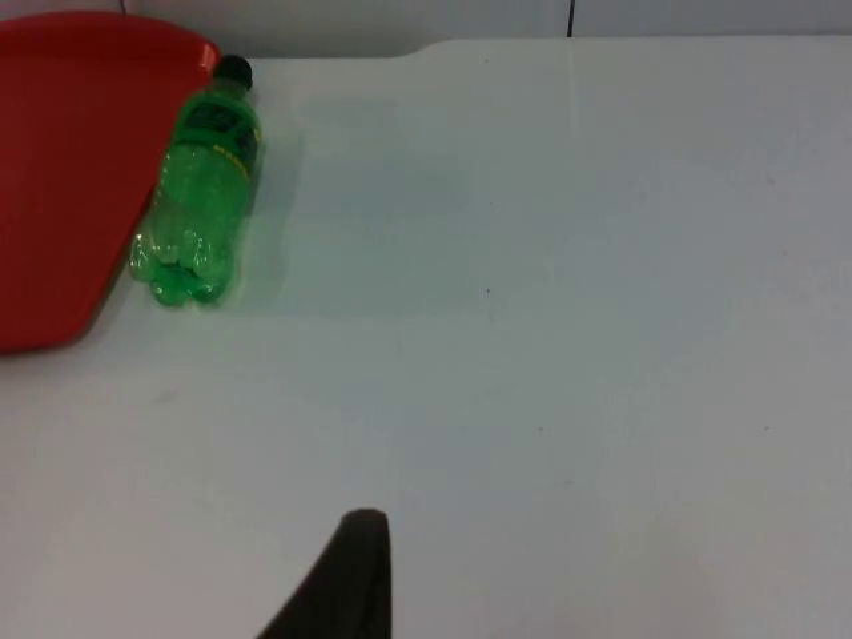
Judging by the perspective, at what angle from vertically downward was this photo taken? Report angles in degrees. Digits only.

42

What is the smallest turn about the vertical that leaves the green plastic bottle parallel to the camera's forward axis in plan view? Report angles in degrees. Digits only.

8

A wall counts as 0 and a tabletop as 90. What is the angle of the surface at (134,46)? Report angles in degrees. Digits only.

24

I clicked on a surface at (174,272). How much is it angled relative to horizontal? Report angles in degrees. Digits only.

85

